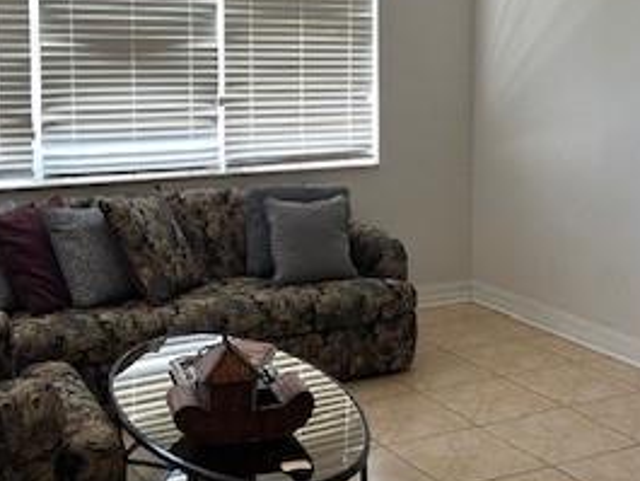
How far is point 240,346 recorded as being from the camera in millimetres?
3369

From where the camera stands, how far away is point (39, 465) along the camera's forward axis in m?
2.97

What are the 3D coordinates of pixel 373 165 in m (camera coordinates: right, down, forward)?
(0.29, -0.41, 5.86)

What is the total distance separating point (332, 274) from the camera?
4906mm

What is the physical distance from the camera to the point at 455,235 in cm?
614

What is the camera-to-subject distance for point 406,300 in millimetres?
4887

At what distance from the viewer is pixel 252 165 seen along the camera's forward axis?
18.3ft

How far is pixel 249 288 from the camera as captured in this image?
478 centimetres

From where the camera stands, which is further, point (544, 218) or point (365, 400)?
point (544, 218)

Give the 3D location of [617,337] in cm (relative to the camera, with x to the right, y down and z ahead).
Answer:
(140, 45, 517)

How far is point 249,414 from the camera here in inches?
117

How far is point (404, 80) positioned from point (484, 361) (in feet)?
5.35

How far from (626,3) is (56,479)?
331 centimetres

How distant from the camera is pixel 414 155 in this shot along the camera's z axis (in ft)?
19.6

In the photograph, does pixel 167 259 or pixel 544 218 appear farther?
pixel 544 218

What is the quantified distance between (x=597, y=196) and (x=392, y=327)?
123 centimetres

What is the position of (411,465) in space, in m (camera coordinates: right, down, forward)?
(0.33, 0.78, 3.94)

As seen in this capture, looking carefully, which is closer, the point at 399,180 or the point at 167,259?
the point at 167,259

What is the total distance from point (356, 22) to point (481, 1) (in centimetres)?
74

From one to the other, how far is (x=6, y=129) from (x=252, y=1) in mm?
1347

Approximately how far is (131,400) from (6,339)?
0.55m
